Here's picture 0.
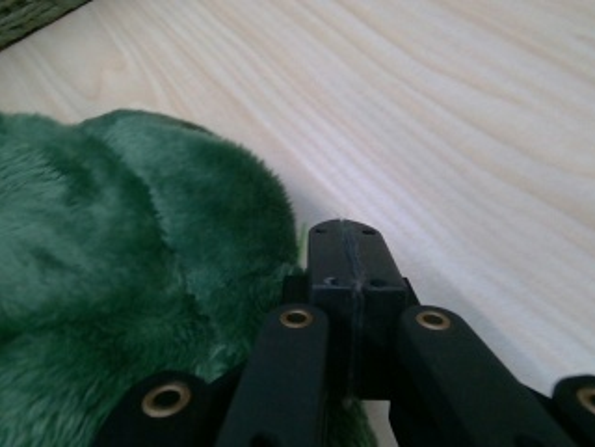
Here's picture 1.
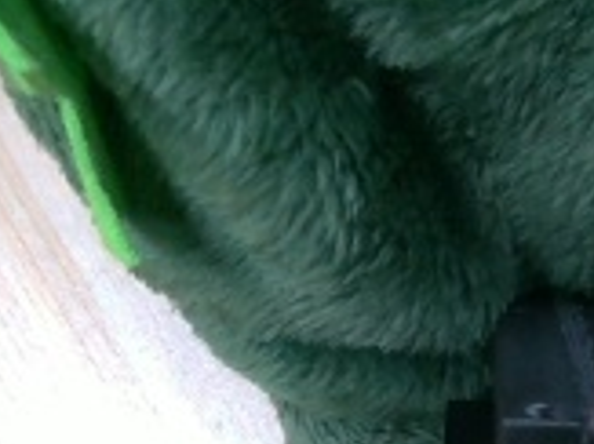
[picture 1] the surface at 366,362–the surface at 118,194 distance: 3.0 centimetres
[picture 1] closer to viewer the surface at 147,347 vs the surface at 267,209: the surface at 267,209
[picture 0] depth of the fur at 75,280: 8.9 centimetres
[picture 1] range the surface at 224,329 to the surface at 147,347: 5.5 centimetres
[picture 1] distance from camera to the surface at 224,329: 8.5 centimetres
